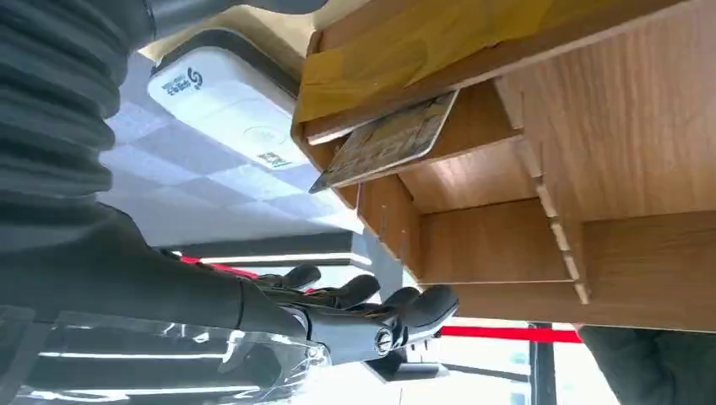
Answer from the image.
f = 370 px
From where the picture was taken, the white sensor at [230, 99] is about 22.7 centimetres away.
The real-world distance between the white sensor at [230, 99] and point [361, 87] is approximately 10.2 centimetres.
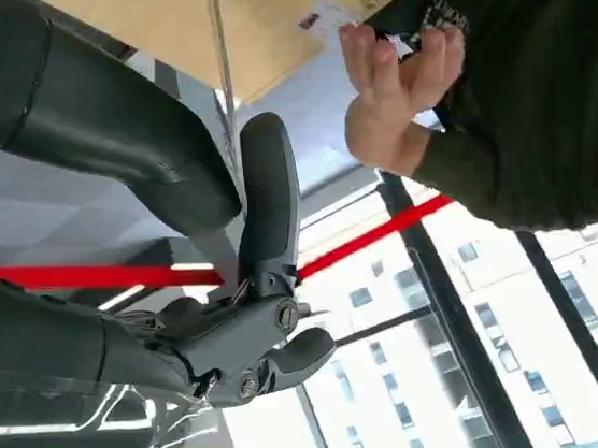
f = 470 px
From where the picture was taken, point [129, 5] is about 45.8 centimetres away.
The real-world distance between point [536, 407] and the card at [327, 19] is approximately 299.7 centimetres.
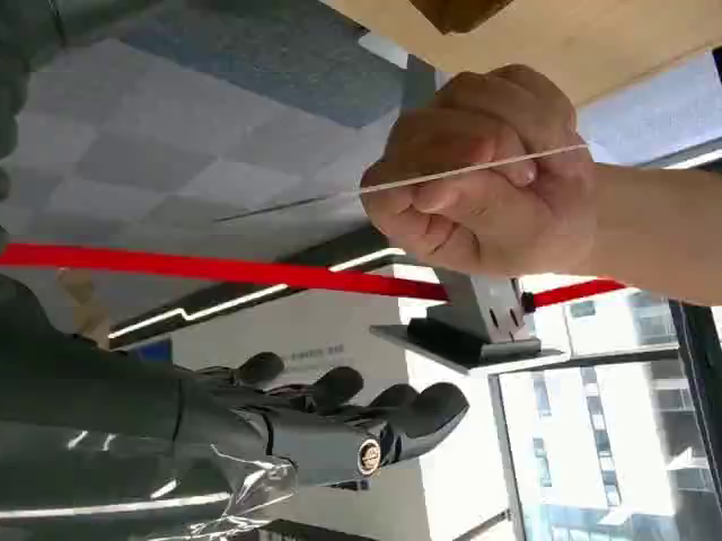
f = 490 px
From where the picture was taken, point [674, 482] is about 289.3 centimetres away.
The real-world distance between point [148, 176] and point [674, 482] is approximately 332.4 centimetres.
